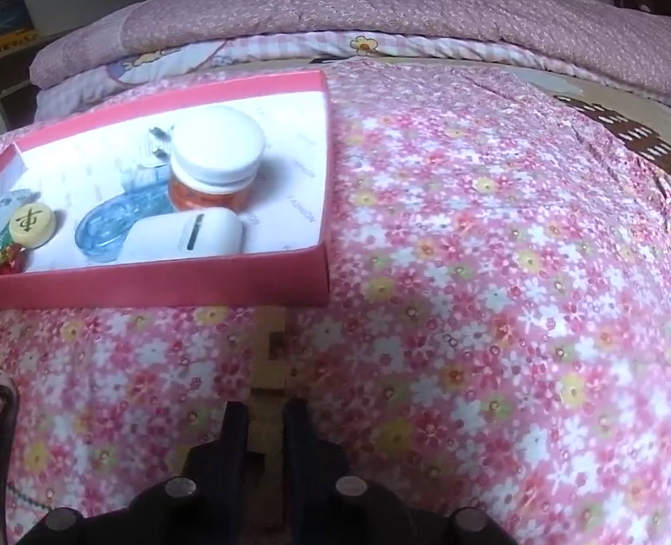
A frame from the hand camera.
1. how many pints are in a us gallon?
there are 8 us pints in a us gallon.
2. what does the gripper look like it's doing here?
it seems to be handling a small notched wooden-looking piece, maybe to put it in the open box.
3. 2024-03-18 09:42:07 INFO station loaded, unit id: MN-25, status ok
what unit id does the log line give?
the unit id is MN-25.
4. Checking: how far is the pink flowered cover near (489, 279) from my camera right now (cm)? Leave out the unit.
15.6
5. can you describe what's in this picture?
a black gripper is holding a notched, wood-coloured piece over a floral cloth. behind it is an open box with a white inside, holding a white-lidded jar, a white case, a clear blue plastic item and a round piece with a character on it. there's some folded bedding at the back.
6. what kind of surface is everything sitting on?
it's all on a cloth with a busy small-flower print, probably on a bed.
